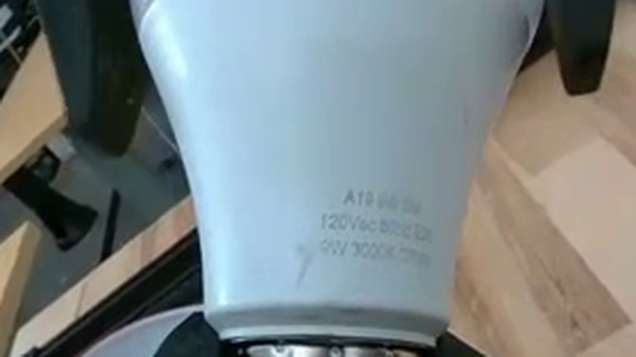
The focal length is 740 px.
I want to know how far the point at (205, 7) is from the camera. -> approx. 94 mm
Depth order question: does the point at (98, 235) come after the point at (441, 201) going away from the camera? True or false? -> true
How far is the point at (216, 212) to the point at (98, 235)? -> approx. 3485 mm
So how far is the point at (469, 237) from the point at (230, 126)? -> approx. 340 mm
